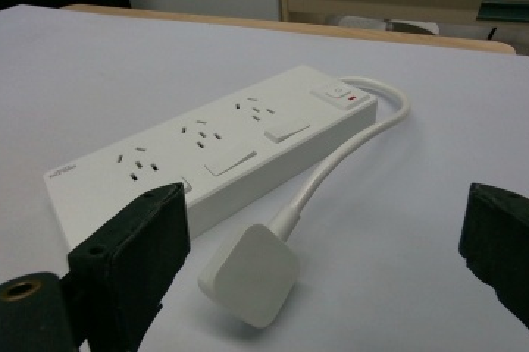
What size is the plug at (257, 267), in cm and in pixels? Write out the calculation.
Physical span: about 3.4 cm
Endpoints: (228, 309), (278, 238)
Apparent span = sqrt((278 - 228)^2 + (309 - 238)^2) = 87 px
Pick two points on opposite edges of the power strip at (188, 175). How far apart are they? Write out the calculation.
Physical span: about 20.8 cm
Endpoints: (62, 229), (373, 97)
Apparent span = sqrt((373 - 62)^2 + (229 - 97)^2) = 338 px
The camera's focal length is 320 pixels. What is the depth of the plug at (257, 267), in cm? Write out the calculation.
Depth = focal length * physical span / apparent span = 320 * 3.4 / 87 = 12.5 cm
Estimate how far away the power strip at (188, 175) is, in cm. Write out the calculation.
Depth = focal length * physical span / apparent span = 320 * 20.8 / 338 = 19.7 cm
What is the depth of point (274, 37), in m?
0.40
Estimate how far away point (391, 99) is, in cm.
27.9
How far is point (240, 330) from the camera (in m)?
0.14
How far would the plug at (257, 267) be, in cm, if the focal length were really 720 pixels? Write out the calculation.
Depth = focal length * physical span / apparent span = 720 * 3.4 / 87 = 28.1 cm
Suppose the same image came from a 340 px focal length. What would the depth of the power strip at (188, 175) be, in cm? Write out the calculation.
Depth = focal length * physical span / apparent span = 340 * 20.8 / 338 = 20.9 cm
